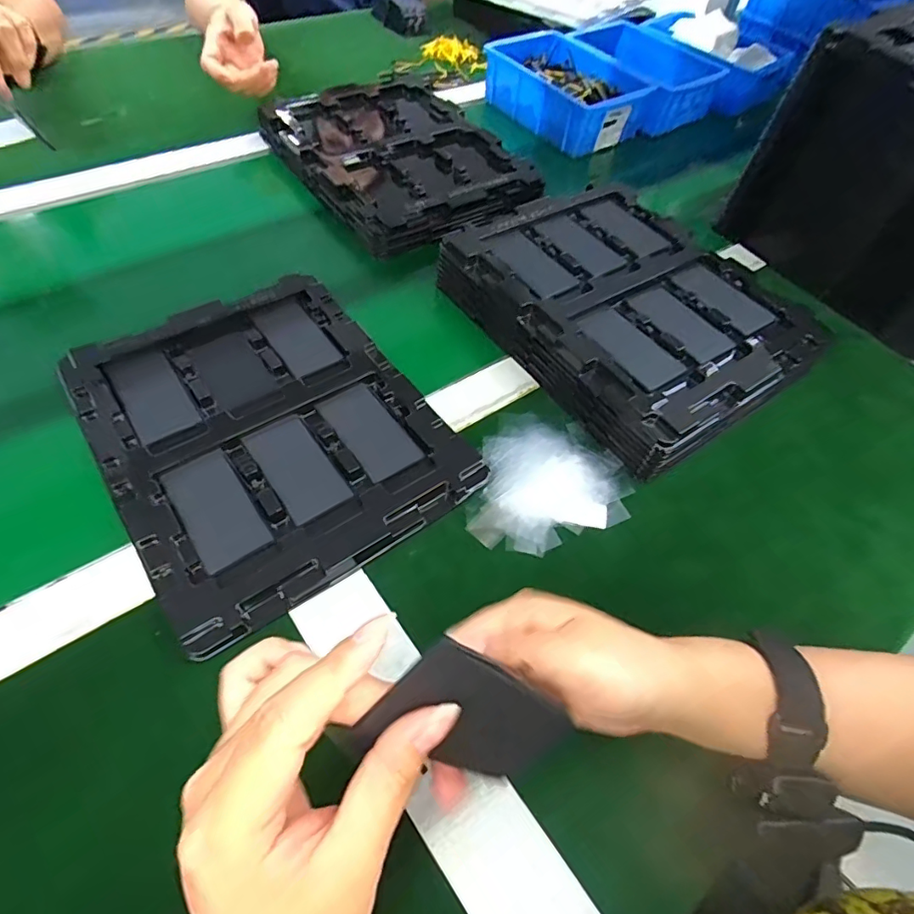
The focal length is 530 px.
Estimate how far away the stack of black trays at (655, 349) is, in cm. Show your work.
Edge pixels: (524, 205), (745, 417)
Physical size ≈ 26.7 cm
Apparent size = sqrt((745 - 524)^2 + (417 - 205)^2) = 306 px
Distance = focal length * physical size / apparent size = 530 * 26.7 / 306 = 46.2 cm
